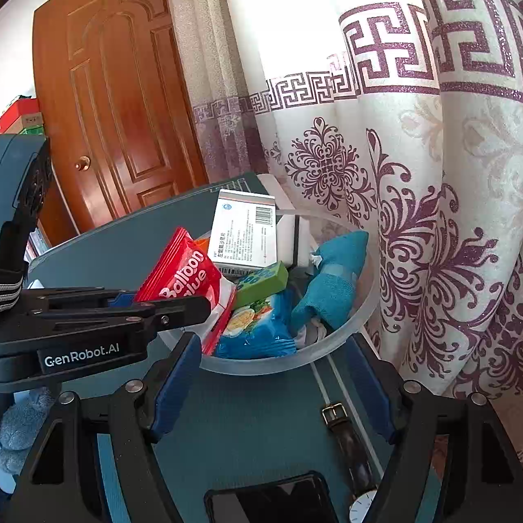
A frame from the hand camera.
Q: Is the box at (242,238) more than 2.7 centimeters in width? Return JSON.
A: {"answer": true}
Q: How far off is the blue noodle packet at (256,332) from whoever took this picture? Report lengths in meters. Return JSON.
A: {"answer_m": 0.162}
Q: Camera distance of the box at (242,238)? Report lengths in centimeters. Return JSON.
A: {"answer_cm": 23.4}
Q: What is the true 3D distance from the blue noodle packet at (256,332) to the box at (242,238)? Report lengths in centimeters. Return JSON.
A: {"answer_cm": 10.2}
